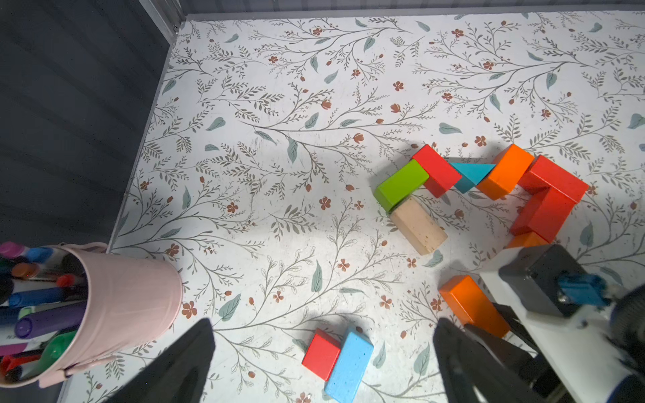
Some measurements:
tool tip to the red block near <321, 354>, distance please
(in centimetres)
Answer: Approximately 16.4 centimetres.
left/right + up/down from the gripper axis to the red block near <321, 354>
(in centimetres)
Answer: Left: 0.1 centimetres, down: 14.5 centimetres.
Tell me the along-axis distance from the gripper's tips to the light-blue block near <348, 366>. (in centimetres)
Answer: Approx. 6.8 centimetres.
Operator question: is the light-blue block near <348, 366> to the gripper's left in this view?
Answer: No
